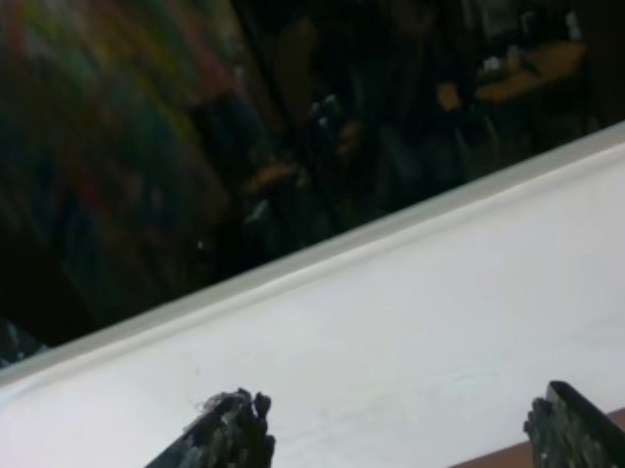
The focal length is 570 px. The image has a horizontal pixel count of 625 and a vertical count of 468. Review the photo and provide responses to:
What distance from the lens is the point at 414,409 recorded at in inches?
30.27

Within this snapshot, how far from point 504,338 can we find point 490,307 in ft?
0.17

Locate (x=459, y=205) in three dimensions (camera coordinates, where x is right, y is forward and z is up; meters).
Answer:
(0.180, 0.673, 0.035)

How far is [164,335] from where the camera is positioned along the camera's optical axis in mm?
768

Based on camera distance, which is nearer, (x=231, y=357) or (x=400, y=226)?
(x=400, y=226)

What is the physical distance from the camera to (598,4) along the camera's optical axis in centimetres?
63.7

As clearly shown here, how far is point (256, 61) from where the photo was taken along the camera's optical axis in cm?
71.8

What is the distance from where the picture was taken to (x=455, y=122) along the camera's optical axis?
2.320 ft

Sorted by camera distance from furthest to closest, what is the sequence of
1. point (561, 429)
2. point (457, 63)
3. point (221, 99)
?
point (221, 99), point (457, 63), point (561, 429)

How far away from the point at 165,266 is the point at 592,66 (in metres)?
0.62

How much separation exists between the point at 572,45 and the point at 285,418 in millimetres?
619

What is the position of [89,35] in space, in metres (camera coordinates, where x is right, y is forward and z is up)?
(-0.269, 0.725, 0.243)

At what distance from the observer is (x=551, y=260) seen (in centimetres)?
67.3

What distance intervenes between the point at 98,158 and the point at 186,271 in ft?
0.62

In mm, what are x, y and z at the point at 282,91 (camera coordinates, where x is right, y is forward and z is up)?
(-36, 726, 182)

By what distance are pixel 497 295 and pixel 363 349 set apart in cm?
18.8

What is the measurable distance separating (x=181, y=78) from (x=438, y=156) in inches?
13.43

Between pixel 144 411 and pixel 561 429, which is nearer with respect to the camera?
pixel 561 429

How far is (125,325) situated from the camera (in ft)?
2.66

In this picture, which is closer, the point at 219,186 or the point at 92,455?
the point at 219,186

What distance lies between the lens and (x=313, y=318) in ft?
2.41

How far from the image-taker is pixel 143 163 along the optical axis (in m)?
0.78

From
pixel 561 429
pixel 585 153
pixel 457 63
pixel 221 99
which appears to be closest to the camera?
pixel 561 429
